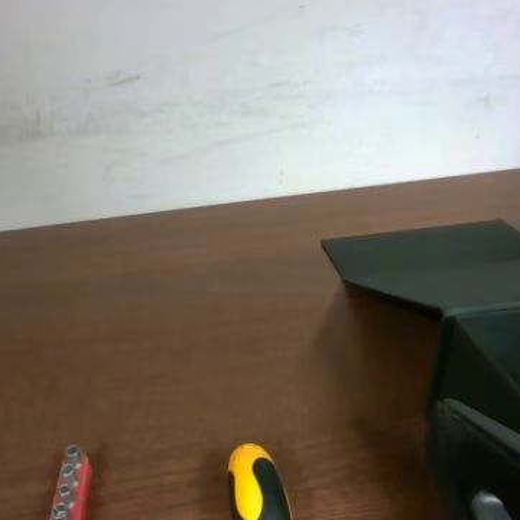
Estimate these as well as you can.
Input: what's the forward distance to the screwdriver at (266, 488) from the fingertips along the gripper's pointing direction
Reply in plain English.
Output: Only counting the approach direction, the screwdriver at (266, 488) is forward of the fingertip plane by 9.2 centimeters.
Input: Find how much the screwdriver at (266, 488) is above or below the end effector axis, per the wrist camera. Reply in plain English.
Output: Relative to where the jaws point in the wrist view, the screwdriver at (266, 488) is 13.6 centimeters down.
Input: gripper to the screwdriver at (266, 488): go left or go right? Reply in plain English.
Output: With respect to the fingers, the screwdriver at (266, 488) is located on the right.
